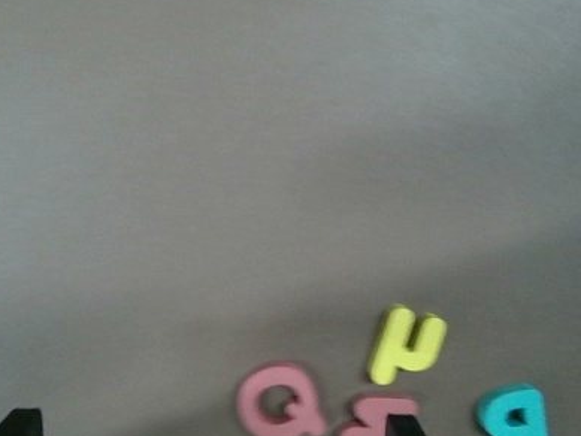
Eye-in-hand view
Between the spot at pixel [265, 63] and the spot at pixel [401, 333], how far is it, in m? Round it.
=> Close to 0.13 meters.
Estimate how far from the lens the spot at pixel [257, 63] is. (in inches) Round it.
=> 9 inches, roughly.
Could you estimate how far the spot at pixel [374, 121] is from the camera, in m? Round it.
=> Its depth is about 0.24 meters.
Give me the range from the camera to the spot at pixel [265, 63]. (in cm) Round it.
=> It's 24 centimeters away.
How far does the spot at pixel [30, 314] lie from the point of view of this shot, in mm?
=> Around 237 millimeters.
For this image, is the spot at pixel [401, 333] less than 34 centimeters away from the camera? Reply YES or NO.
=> YES
